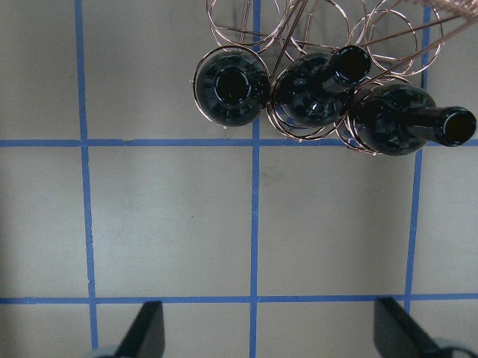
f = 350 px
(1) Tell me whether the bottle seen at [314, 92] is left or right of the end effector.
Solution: Right.
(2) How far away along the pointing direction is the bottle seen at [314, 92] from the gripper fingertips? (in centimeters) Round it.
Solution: ~15 cm.
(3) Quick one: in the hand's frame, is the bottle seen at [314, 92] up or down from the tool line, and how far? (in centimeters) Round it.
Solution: 12 cm up.
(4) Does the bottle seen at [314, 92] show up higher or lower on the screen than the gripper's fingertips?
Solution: Higher.
